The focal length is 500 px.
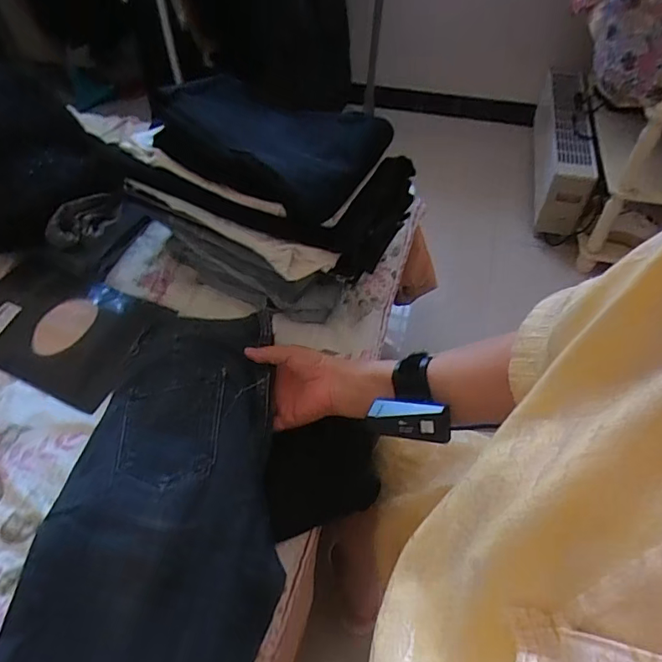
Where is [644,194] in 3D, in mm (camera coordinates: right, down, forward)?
(800, -348, 1289)

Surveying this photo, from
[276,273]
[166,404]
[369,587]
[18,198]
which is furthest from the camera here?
[369,587]

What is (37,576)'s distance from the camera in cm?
43.4

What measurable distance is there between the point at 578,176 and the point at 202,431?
1.41 metres

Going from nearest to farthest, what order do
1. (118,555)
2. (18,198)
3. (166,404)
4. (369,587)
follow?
(118,555) < (166,404) < (18,198) < (369,587)

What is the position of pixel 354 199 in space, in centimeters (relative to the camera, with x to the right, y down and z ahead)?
(2.7, -15.8, 60.2)

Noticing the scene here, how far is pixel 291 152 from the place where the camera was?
24.71 inches

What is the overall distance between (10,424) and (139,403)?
150mm

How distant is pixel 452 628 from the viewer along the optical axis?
0.27 m

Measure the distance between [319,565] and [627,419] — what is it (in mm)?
789

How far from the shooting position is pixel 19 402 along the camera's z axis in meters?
0.58

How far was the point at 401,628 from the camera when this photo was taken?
0.994 feet

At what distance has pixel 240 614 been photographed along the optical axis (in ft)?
1.42

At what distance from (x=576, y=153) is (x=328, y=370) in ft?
4.46

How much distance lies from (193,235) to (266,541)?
42.6 cm

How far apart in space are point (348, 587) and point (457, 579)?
69.5 centimetres

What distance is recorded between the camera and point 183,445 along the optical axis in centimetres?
51.2

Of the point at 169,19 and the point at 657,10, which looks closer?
the point at 657,10

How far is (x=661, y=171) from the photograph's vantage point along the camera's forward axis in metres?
1.23

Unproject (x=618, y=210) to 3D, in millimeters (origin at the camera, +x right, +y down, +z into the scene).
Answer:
(796, -334, 1400)

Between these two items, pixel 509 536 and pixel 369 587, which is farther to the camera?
pixel 369 587

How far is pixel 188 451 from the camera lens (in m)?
0.51
